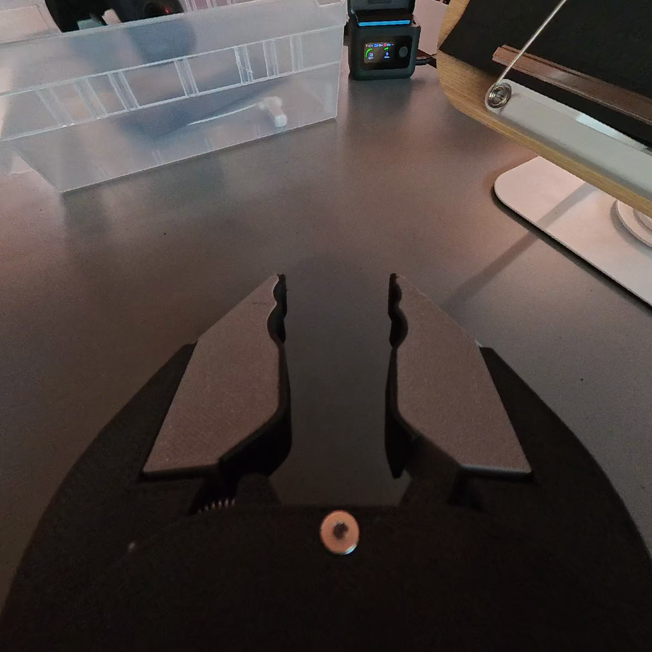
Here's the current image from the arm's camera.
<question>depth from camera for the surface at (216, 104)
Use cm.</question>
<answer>around 27.2 centimeters</answer>
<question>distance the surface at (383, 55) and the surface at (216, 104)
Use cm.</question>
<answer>around 20.7 centimeters</answer>
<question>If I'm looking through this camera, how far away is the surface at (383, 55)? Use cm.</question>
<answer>around 34.5 centimeters</answer>
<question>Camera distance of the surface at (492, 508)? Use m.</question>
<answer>around 0.058 meters</answer>
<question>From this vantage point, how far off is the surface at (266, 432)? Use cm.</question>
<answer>around 7.1 centimeters</answer>
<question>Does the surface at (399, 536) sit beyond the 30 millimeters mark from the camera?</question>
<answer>yes</answer>
